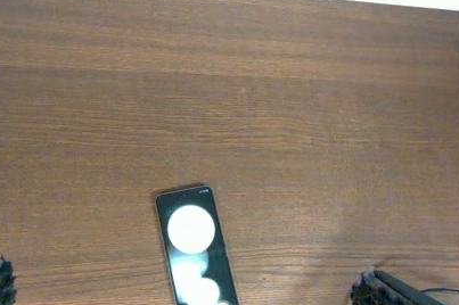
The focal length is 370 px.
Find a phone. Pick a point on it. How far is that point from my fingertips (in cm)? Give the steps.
Where the fingertips would meet: pixel (188, 287), depth ≈ 9.5 cm
Phone: pixel (205, 293), depth ≈ 42.5 cm
Ahead = object depth - fingertip depth = 42.5 - 9.5 = 33.0 cm
Right of the fingertips ≈ 1.6 cm
Down from the fingertips ≈ 12.3 cm
Total distance = √(ahead² + right² + down²) = √(33.0² + 1.6² + 12.3²) = 35.3 cm
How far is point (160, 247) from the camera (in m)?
0.44
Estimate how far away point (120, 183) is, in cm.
44.8
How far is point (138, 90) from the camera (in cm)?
48.7
